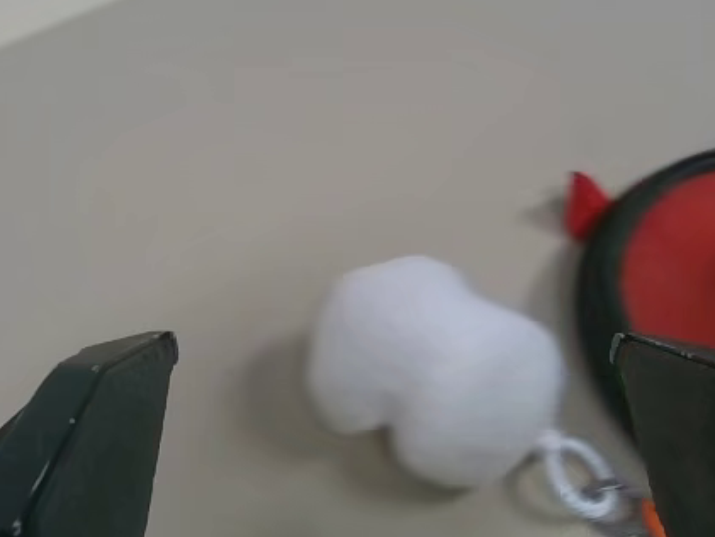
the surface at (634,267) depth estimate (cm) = 22.4
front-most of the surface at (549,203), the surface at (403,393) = surface at (403,393)
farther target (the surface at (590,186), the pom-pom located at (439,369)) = surface at (590,186)
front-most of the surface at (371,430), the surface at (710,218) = surface at (371,430)
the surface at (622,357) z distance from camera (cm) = 10.5
